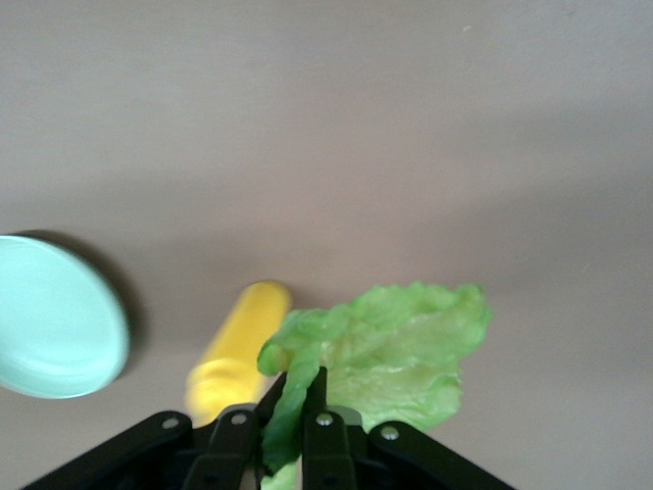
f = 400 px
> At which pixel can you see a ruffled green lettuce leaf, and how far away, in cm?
column 400, row 350, 15.9 centimeters
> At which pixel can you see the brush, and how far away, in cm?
not found
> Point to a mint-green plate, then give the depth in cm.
column 51, row 315, 43.3 centimeters
